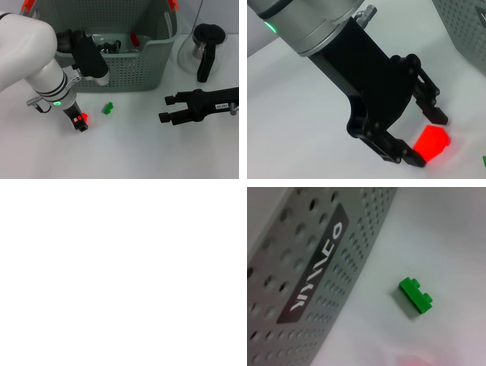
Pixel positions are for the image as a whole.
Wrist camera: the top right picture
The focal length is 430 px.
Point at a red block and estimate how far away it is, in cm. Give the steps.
Position in the image: (432, 141)
Edge pixels: (418, 153), (444, 129)
Size in pixels = √((444 − 418)² + (153 − 129)²) = 35 px
Actual size ≈ 3.3 cm
Depth = focal length × actual size ÷ size in pixels = 430 × 3.3 ÷ 35 = 40.5 cm
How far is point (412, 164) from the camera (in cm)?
38.3
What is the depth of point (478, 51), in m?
0.408
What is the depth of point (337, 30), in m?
0.307
